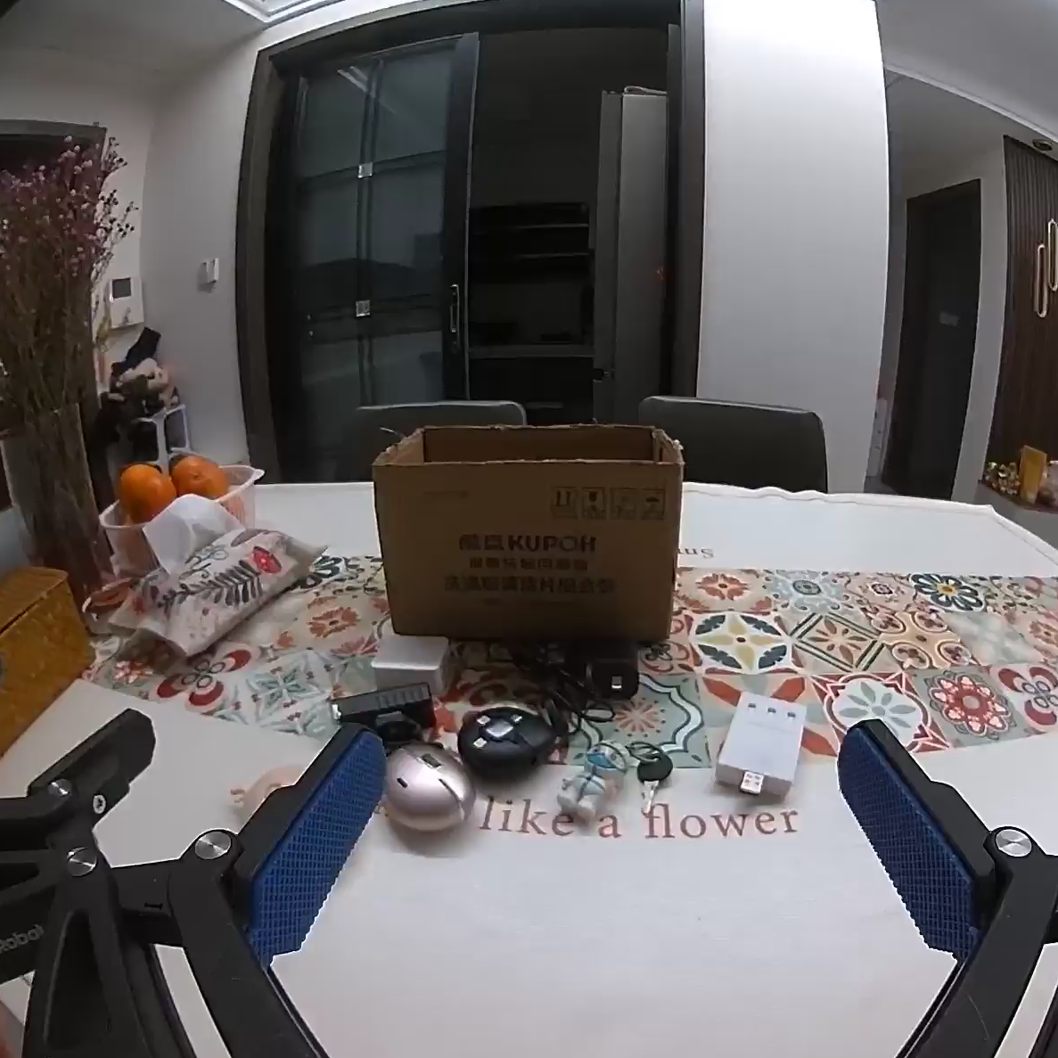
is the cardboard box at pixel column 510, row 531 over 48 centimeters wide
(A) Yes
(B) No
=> B
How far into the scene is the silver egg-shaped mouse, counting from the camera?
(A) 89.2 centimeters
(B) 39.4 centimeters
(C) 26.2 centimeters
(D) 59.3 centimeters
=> C
